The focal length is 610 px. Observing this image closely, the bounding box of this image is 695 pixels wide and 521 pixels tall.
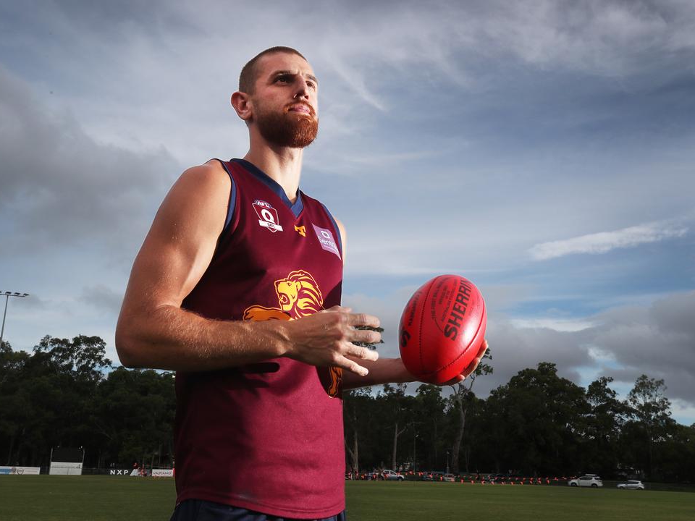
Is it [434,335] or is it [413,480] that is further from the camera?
[413,480]

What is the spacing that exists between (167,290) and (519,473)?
72286 millimetres

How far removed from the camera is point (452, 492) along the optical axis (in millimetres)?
29192

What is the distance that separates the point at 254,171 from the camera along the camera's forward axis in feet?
8.50

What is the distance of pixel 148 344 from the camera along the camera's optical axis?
1.94m

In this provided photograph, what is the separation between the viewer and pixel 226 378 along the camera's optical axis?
2.10m

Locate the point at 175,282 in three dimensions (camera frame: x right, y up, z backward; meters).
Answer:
(-0.58, -0.07, -2.06)

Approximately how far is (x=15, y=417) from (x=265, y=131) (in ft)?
233

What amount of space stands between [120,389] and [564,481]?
148 ft

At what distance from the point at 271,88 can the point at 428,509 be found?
16.8 meters

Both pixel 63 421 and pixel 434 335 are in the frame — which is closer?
pixel 434 335

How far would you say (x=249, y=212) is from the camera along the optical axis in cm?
235

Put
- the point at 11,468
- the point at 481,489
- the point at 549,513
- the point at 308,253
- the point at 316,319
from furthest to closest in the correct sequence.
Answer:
the point at 11,468, the point at 481,489, the point at 549,513, the point at 308,253, the point at 316,319

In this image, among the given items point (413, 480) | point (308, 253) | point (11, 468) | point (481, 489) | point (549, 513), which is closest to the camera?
point (308, 253)

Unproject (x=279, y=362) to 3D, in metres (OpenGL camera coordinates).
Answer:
(-0.24, -0.36, -2.18)

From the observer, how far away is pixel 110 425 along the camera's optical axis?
64741 mm

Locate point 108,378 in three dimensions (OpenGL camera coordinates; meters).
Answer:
(-26.08, -12.92, -66.54)

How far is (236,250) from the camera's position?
2254 millimetres

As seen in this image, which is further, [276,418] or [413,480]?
[413,480]

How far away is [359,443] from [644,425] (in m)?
33.9

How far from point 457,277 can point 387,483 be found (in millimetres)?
45184

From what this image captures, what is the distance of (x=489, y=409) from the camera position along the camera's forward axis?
70.0 metres

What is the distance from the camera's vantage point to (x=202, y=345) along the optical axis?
1.93m
